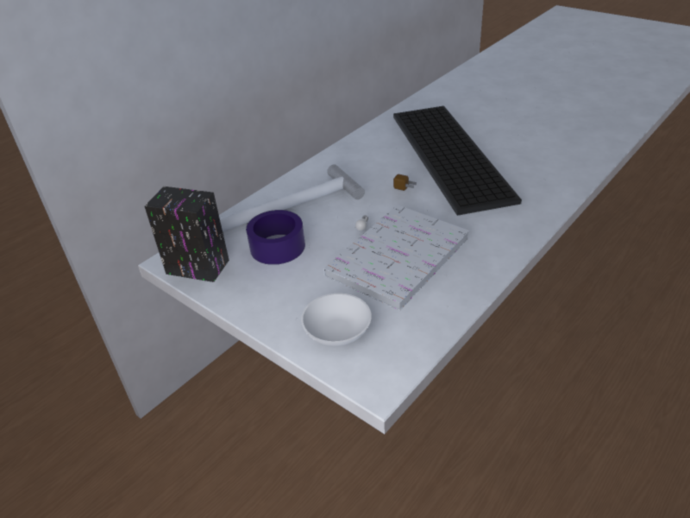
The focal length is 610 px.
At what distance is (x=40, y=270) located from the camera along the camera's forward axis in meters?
2.201

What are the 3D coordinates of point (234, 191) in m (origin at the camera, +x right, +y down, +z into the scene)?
(-0.293, -0.179, 1.619)

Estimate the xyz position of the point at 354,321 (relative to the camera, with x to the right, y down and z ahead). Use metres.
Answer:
(0.015, 0.097, 0.948)

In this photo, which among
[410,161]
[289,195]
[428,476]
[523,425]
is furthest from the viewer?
[523,425]

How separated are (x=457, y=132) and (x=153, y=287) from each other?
82.6 cm

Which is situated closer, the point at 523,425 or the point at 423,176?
the point at 423,176

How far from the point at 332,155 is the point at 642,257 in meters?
1.263

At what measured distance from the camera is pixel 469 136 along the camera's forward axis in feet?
4.488

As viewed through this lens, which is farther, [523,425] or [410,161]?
[523,425]

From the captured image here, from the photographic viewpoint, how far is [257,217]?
110.9cm

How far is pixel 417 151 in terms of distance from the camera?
133.5 centimetres

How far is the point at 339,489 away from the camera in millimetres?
1467

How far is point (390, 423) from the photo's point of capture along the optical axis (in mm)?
827

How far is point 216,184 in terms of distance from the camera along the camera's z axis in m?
1.562

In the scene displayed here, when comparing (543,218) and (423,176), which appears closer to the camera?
(543,218)

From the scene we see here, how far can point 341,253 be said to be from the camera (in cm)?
106.3

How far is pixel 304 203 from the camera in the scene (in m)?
1.224

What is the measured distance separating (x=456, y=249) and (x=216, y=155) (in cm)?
72.4

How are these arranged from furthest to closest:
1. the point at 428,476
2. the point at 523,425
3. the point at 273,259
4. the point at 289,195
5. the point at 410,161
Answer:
the point at 523,425, the point at 428,476, the point at 410,161, the point at 289,195, the point at 273,259

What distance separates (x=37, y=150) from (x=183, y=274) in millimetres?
403

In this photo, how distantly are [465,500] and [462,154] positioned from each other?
79.4cm

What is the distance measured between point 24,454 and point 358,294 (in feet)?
3.730

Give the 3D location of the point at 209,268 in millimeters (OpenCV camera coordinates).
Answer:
(-229, 15, 1029)
